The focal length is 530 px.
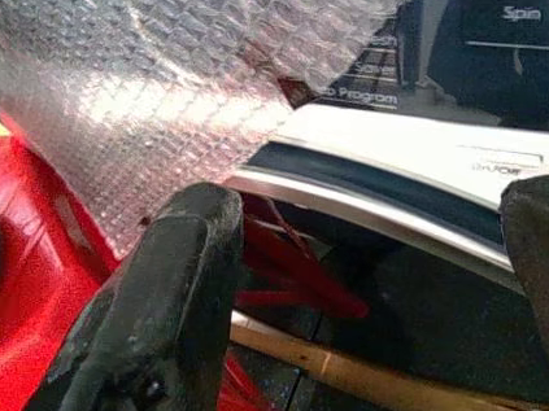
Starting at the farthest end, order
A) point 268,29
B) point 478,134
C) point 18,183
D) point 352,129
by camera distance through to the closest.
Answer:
point 18,183 → point 352,129 → point 478,134 → point 268,29

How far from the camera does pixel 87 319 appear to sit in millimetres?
64

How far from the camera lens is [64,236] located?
1.269 feet

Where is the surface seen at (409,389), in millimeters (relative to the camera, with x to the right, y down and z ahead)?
(188, 257, 737)

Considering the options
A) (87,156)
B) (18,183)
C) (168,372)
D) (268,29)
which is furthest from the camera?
(18,183)

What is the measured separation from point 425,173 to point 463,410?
0.59 meters

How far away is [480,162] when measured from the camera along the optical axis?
198 mm

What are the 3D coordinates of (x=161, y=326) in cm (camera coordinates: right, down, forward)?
(-1.3, 1.4, 6.1)

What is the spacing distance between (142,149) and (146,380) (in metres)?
0.19

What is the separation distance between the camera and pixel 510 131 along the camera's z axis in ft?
0.58

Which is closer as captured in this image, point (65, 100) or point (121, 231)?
point (65, 100)

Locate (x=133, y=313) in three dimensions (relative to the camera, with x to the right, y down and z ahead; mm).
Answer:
(-16, 13, 62)

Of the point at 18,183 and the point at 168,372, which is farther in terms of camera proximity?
the point at 18,183

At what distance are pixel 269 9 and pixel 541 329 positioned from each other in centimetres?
9.4

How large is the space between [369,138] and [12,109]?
199mm

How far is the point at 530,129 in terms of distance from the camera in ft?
0.56

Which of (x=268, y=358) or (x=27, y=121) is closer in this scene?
(x=27, y=121)

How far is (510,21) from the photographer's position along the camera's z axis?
144mm

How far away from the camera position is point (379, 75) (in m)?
0.19

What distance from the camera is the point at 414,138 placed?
0.682ft

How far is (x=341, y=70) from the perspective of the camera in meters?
0.13

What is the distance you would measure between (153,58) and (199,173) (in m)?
0.06

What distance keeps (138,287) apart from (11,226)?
0.36 m
